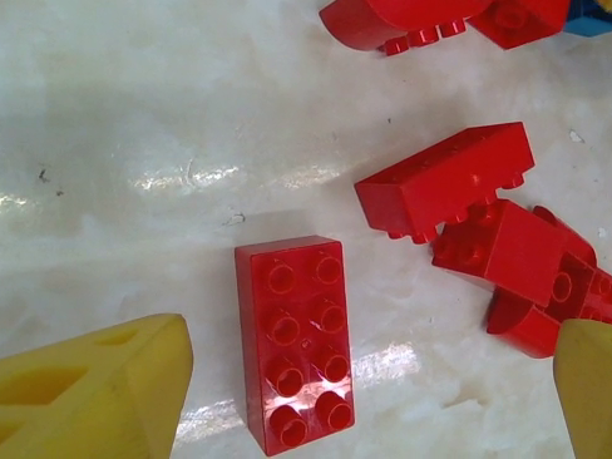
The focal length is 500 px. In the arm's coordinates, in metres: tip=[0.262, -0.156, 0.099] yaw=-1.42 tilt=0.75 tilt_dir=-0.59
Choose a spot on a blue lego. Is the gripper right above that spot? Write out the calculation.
Blue lego: at (587, 19)
Where the gripper would land: (256, 286)
Error right in the picture: about 0.156 m
Error up in the picture: about 0.113 m
Picture right, in the arm's axes = (cos(yaw), sin(yaw)) = (cos(-1.42), sin(-1.42)) = (0.150, -0.989)
Picture up, in the arm's axes = (-sin(yaw), cos(yaw)) = (0.989, 0.150)
Move = error right * picture right + error up * picture up = 0.156 * (0.150, -0.989) + 0.113 * (0.989, 0.150) = (0.135, -0.137) m
Goal = tip + move = (0.262, -0.156) + (0.135, -0.137) = (0.397, -0.293) m
Length of the move = sqrt(0.135^2 + (-0.137)^2) = 0.192 m
Lined up (within 0.02 m)? 0.192 >= 0.02, so no
